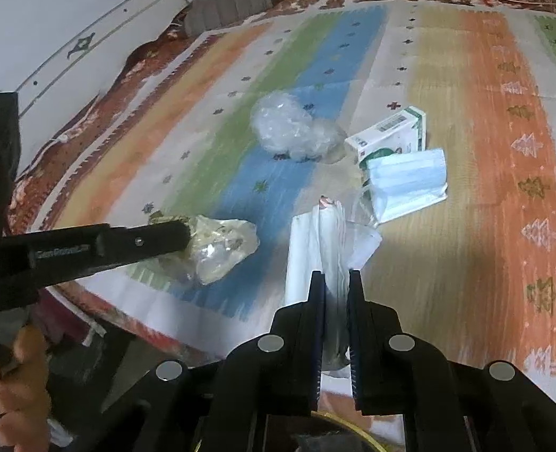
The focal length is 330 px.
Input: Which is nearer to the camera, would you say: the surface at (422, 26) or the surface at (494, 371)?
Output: The surface at (494, 371)
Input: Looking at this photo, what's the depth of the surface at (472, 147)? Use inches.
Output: About 13.5 inches
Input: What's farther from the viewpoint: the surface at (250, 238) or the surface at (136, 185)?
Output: The surface at (136, 185)
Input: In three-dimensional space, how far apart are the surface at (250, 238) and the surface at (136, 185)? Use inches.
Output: About 16.9 inches
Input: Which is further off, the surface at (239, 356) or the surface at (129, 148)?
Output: The surface at (129, 148)
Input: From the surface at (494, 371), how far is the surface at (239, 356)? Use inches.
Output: About 2.5 inches
